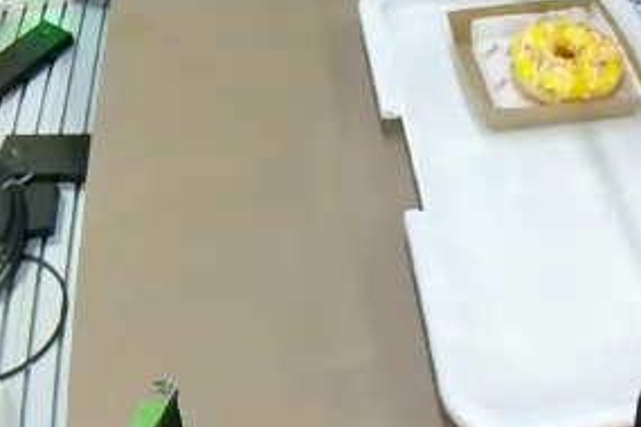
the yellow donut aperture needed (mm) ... 93
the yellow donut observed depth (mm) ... 664
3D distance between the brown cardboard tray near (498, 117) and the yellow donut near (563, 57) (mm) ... 88
